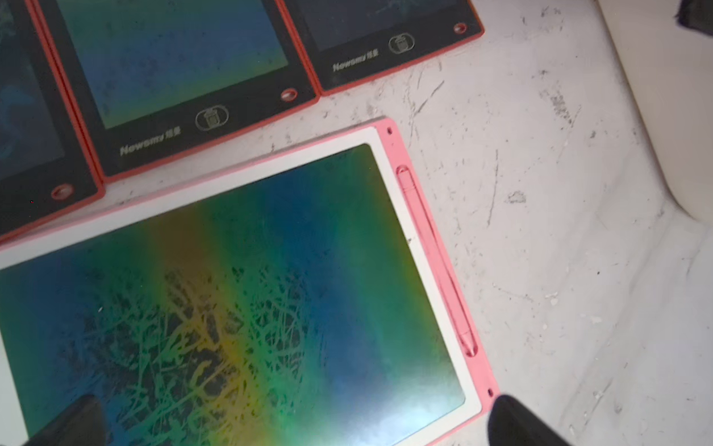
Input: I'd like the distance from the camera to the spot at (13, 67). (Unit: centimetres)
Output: ~19.2 cm
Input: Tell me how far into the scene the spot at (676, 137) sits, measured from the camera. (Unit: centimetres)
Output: ~32.3 cm
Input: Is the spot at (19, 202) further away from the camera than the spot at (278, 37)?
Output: no
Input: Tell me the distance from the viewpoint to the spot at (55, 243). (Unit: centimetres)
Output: ~19.2 cm
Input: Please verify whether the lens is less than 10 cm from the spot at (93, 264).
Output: no
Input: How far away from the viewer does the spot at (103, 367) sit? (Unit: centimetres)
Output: ~19.2 cm
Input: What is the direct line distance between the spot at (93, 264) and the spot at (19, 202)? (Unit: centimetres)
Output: ~5.1 cm
